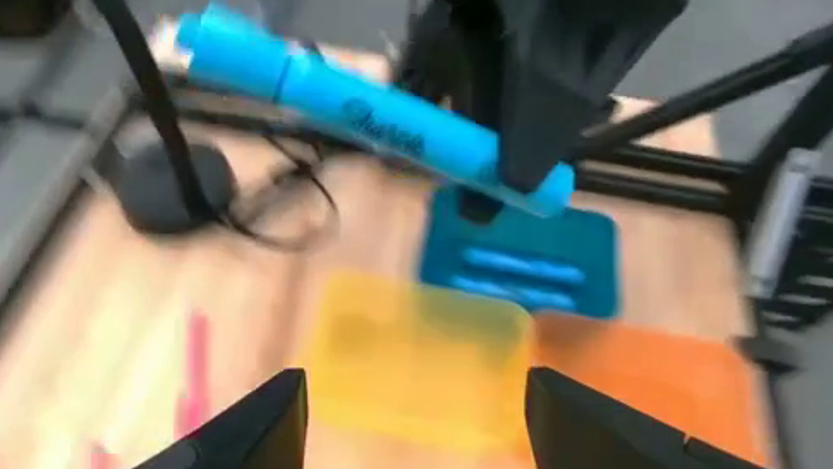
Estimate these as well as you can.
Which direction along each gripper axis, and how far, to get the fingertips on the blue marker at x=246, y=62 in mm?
42 to the left, 64 up, 59 forward
